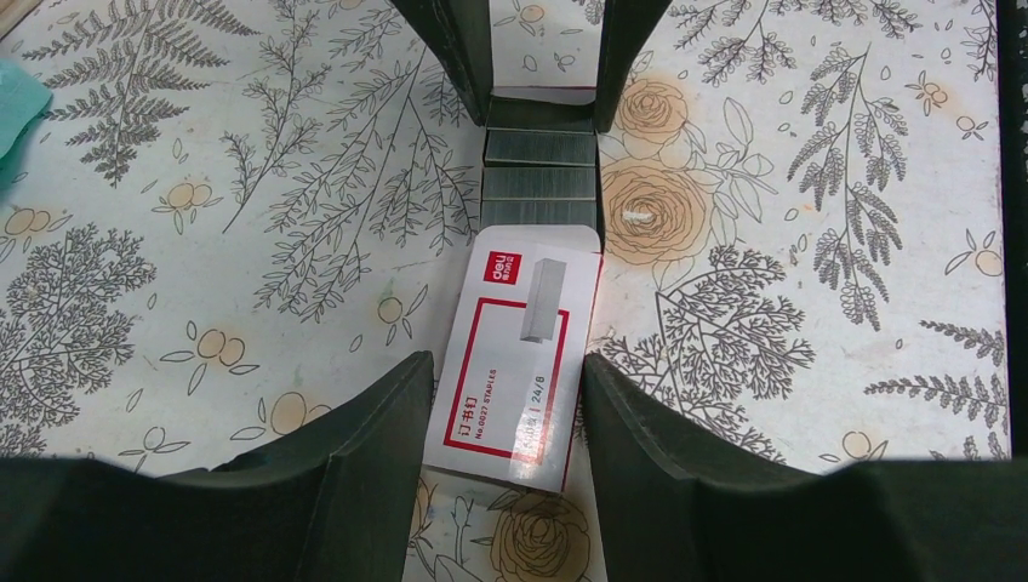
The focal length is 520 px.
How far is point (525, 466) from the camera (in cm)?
13.3
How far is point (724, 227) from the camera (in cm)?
16.7
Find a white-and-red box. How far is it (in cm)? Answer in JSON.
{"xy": [501, 421], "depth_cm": 13.8}
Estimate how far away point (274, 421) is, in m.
0.15
